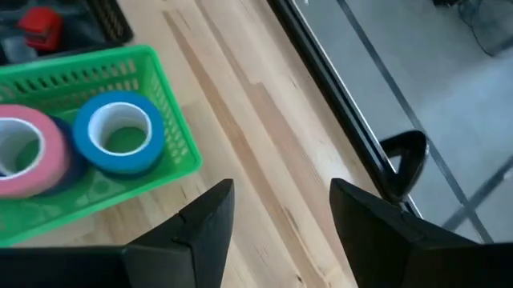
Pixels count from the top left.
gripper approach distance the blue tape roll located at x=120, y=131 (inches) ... 5.0
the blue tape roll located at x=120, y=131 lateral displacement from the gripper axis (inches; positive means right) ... -5.4
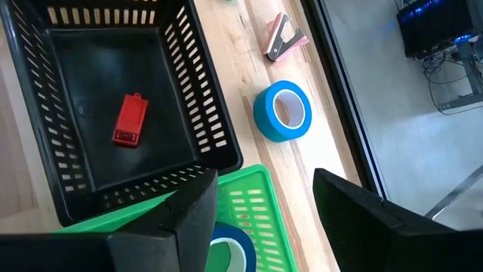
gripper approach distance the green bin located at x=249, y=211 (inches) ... 2.9
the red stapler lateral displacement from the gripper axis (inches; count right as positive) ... -3.7
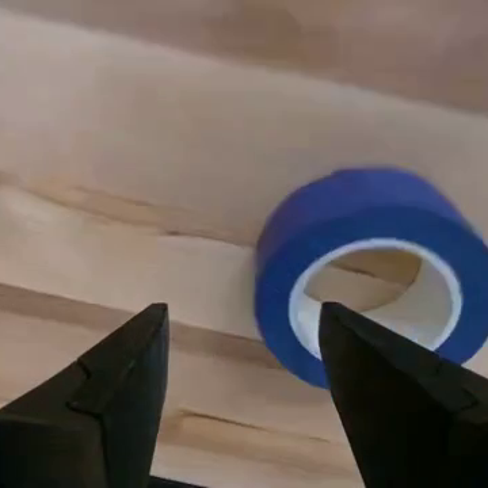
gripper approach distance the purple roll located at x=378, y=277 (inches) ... 1.1
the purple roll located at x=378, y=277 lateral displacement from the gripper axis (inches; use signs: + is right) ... +1.7
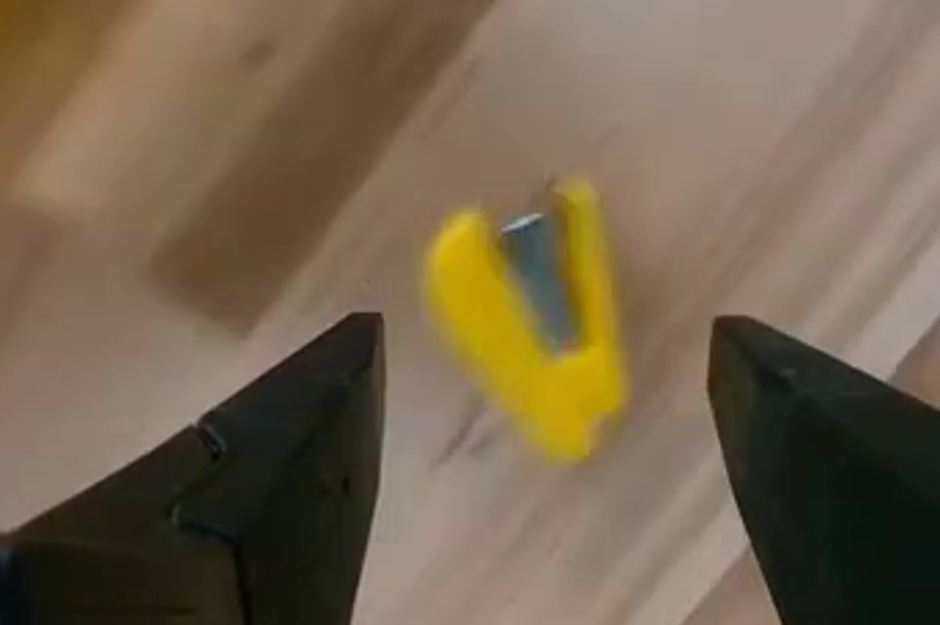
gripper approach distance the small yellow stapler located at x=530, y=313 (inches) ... 1.2
